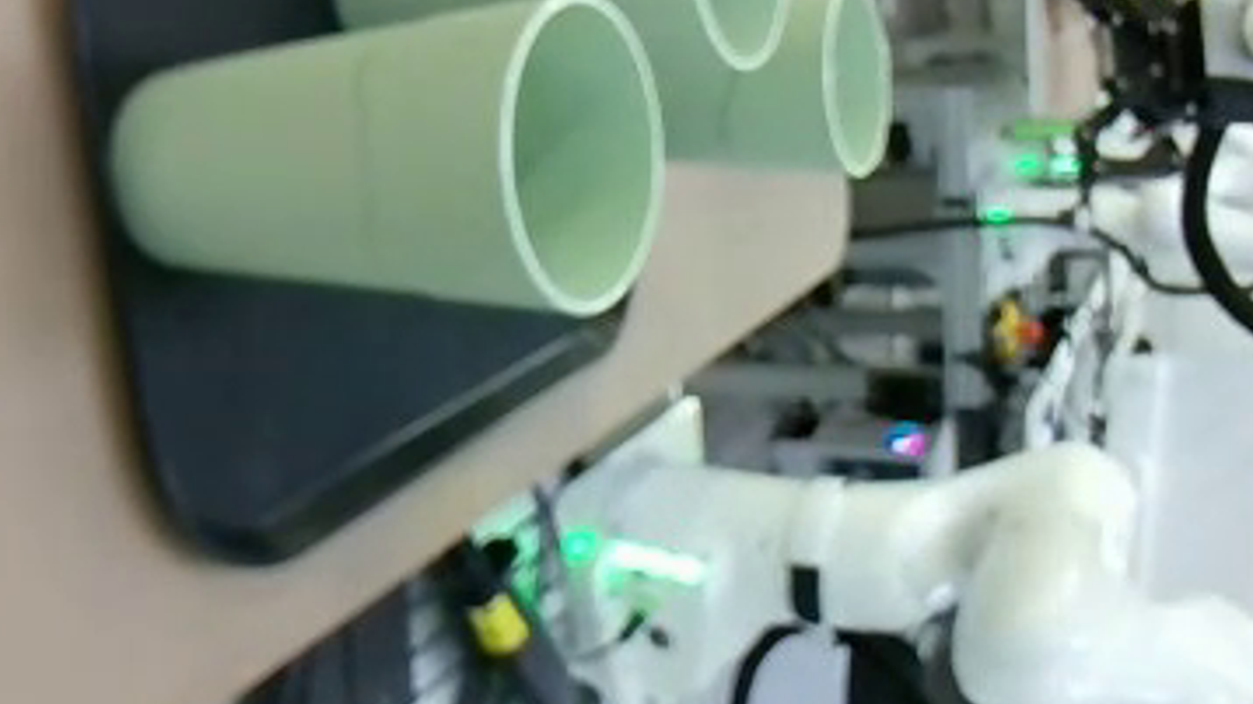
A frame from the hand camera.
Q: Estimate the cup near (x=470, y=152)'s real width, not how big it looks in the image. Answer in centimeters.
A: 7.1 cm.
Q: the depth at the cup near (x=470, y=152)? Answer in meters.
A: 0.305 m.
